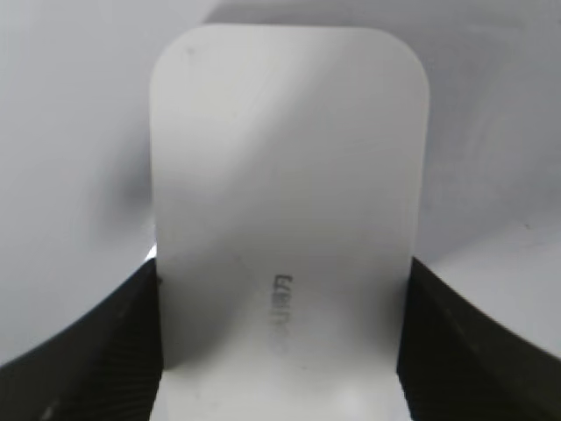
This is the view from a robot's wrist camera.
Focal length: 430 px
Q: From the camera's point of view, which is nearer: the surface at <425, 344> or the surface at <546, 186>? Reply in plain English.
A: It's the surface at <425, 344>.
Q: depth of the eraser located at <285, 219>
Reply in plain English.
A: Roughly 4.1 in.
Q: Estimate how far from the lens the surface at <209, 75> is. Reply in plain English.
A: Close to 3.8 in.
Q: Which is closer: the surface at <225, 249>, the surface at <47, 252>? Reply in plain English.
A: The surface at <225, 249> is the nearer one.
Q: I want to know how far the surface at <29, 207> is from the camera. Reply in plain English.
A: 5.7 in.
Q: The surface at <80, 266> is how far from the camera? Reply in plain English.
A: 5.9 in.
